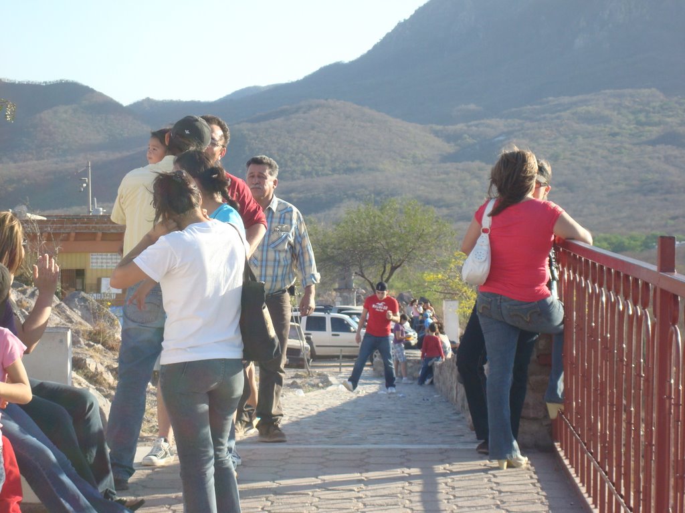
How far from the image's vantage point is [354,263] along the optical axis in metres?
59.4

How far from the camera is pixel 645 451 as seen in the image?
3182 mm

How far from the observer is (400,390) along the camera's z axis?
43.9ft

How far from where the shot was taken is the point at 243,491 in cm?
461

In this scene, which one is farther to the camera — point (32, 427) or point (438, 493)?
point (438, 493)

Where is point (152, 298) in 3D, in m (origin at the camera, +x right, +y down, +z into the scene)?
(-0.97, 0.22, 4.67)

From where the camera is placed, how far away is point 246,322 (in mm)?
3699

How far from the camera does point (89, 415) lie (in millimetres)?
4148

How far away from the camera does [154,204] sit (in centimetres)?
370

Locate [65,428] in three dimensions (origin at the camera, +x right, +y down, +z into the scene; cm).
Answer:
(-120, 74, 396)

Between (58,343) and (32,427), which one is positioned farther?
(58,343)

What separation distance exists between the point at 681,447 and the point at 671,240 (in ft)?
2.23

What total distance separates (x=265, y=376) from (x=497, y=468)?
169cm

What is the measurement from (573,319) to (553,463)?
0.89 meters

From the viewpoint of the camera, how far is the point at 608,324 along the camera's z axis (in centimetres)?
380

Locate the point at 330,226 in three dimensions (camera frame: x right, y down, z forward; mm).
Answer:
(-935, -2432, 73250)

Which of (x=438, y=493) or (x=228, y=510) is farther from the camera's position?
(x=438, y=493)

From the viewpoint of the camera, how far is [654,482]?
10.1 feet

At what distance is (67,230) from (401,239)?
2834 centimetres

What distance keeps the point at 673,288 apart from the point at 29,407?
2712mm

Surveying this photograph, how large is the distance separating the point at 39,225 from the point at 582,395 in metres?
31.0

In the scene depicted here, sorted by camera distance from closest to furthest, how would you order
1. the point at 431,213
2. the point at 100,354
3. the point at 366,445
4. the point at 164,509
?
1. the point at 164,509
2. the point at 366,445
3. the point at 100,354
4. the point at 431,213

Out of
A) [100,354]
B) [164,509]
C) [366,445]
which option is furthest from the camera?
[100,354]
